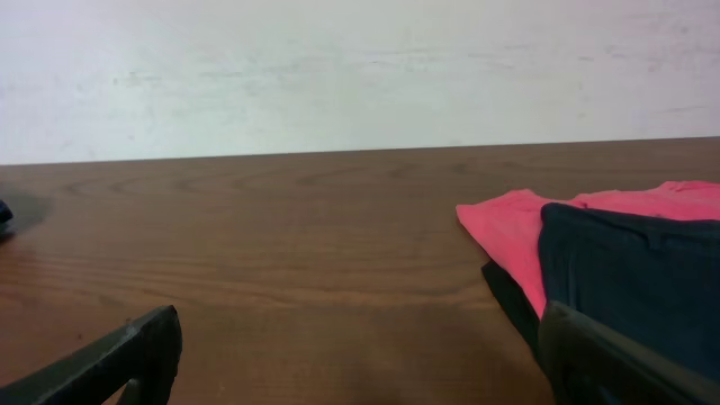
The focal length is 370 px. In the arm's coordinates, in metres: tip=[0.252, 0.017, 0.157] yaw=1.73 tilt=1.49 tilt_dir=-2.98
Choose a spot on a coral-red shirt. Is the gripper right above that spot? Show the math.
Coral-red shirt: pixel (512, 230)
Where the gripper would land: below the image
Error right in the image ~ 0.143 m
Error up in the image ~ 0.243 m
Image right, in the arm's axes = (cos(yaw), sin(yaw)) = (cos(1.73), sin(1.73)) = (-0.159, 0.987)
Image up, in the arm's axes = (-sin(yaw), cos(yaw)) = (-0.987, -0.159)
Move = error right * image right + error up * image up = 0.143 * (-0.159, 0.987) + 0.243 * (-0.987, -0.159) = (-0.263, 0.103) m
New position = tip + move = (0.252, 0.017) + (-0.263, 0.103) = (-0.011, 0.120) m
Length of the move = sqrt((-0.263)**2 + 0.103**2) = 0.282 m
Lined up (within 0.02 m)? 0.282 >= 0.02, so no
